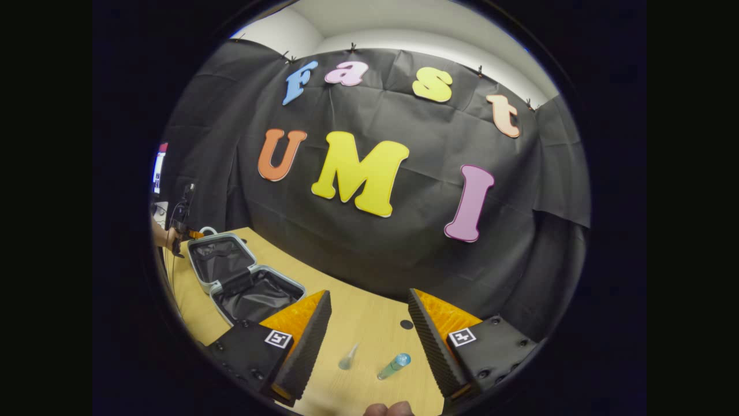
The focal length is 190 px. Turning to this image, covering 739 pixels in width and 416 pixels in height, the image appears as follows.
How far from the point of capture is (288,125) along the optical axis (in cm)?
65.1

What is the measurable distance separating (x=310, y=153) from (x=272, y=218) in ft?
1.186

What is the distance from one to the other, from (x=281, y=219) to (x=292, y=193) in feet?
0.477

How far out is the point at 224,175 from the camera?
658 mm

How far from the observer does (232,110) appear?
1.845 ft

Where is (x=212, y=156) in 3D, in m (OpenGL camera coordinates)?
(-0.728, 0.368, -0.612)

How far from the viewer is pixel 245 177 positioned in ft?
2.265

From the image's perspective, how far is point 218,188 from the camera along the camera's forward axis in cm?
66.8

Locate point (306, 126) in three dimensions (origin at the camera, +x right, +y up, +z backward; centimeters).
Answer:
(-25.1, 47.1, -66.5)

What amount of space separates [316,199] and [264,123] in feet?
1.534

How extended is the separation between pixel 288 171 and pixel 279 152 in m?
0.106

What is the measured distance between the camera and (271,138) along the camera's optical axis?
65.3 centimetres

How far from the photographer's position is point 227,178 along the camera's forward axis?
0.668 m

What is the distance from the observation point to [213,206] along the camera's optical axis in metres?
0.688

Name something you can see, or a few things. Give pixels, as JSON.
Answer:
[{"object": "wooden table", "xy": [369, 323]}, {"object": "bottle", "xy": [395, 366]}, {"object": "tube", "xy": [349, 357]}]
